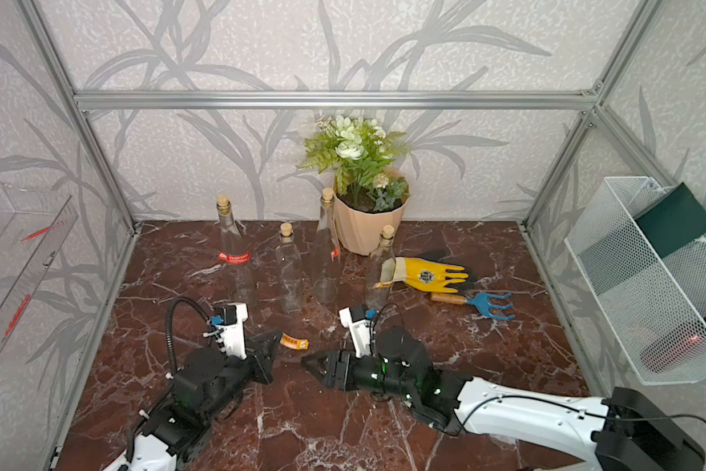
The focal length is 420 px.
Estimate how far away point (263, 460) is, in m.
0.82
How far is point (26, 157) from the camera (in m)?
0.84
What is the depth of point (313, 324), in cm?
101.7
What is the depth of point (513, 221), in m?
1.26
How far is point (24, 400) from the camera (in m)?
0.83
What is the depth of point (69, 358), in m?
0.97
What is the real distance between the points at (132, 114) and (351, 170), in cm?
54.4
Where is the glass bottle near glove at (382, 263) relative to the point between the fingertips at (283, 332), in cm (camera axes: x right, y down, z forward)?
23.2, -12.7, 29.3
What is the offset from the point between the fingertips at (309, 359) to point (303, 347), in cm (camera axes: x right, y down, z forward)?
-1.0, -1.6, 2.7
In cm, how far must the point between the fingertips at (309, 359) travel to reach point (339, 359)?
9.1
